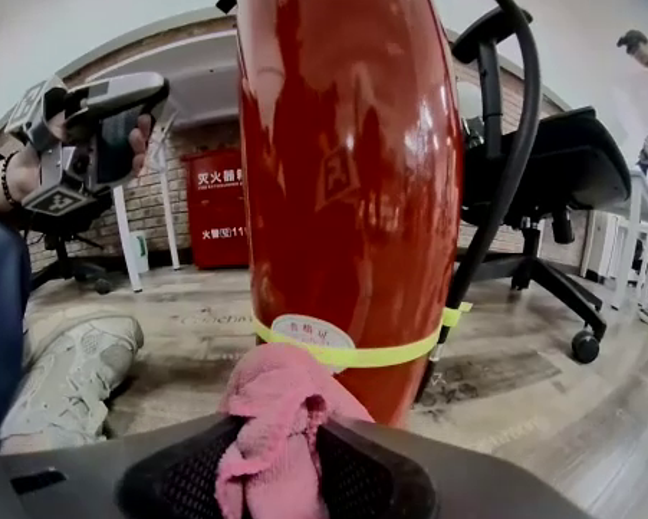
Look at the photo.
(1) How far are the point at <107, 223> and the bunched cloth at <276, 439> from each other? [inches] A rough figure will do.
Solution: 62 in or so.
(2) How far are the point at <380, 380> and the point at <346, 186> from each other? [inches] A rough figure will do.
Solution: 4 in or so.
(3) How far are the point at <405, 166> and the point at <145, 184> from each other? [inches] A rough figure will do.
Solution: 54 in or so.
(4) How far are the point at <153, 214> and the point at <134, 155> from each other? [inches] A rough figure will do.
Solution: 43 in or so.
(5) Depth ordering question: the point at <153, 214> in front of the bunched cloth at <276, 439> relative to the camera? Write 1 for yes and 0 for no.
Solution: 0
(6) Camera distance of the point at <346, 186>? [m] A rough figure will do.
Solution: I'd estimate 0.09 m.
